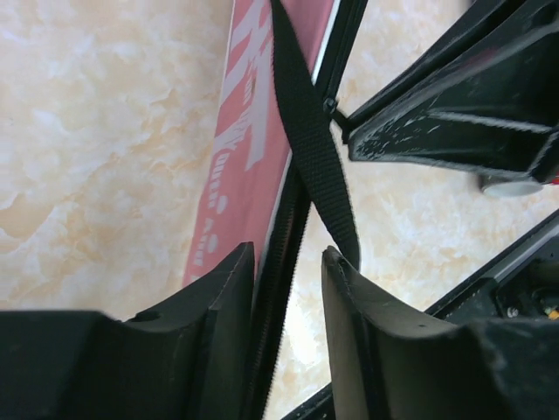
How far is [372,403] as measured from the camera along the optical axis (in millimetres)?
67

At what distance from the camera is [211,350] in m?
0.073

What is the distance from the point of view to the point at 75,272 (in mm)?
256

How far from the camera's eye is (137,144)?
289 millimetres

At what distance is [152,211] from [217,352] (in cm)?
23.0

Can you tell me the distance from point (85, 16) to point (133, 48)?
43 mm

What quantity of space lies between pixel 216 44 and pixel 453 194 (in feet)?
1.132

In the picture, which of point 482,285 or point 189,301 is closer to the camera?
point 189,301

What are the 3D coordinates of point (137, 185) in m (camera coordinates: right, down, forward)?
(-0.122, -0.021, 0.284)

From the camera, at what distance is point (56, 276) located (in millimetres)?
250

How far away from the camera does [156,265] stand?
0.281 m

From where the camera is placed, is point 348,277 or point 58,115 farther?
point 58,115

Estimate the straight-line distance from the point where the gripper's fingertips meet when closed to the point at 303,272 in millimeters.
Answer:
194

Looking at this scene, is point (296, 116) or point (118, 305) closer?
point (296, 116)

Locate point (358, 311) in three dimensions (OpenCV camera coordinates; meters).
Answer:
(0.017, 0.023, 0.079)

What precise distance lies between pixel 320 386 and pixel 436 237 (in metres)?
0.227

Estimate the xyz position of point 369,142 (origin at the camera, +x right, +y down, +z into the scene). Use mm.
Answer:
(37, -29, 147)

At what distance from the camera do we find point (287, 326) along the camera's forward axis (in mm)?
322

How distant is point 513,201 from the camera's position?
0.504m

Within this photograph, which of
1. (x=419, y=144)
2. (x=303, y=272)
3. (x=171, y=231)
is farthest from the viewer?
(x=303, y=272)

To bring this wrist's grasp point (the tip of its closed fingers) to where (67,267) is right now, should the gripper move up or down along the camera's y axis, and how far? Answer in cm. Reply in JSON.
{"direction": "down", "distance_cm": 2.3}

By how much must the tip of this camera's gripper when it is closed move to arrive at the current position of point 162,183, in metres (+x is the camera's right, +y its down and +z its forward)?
(-0.105, -0.043, 0.144)

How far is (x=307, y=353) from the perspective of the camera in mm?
326

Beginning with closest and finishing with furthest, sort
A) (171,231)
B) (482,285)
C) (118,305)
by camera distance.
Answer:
(118,305), (171,231), (482,285)

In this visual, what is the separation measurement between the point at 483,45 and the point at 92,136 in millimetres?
275

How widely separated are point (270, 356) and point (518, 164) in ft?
0.441

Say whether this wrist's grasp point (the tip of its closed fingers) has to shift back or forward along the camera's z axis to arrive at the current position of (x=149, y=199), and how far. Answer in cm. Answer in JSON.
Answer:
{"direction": "forward", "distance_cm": 13.7}
